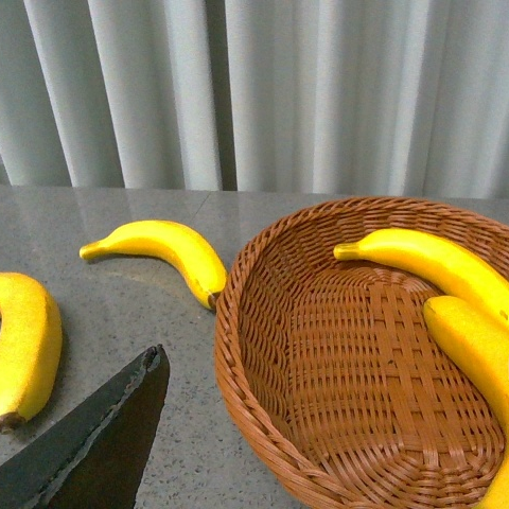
Operator: In the end effector's frame, what is the left/right and up/down move toward the brown wicker basket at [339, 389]? Report lengths in centimeters. Number only. Positive means right and down.
Robot: 2.4, 14.9
Operator: Along the approach vector, what's the offset from the TCP to the brown wicker basket? Report lengths in centimeters. Number only.
Robot: 12.7
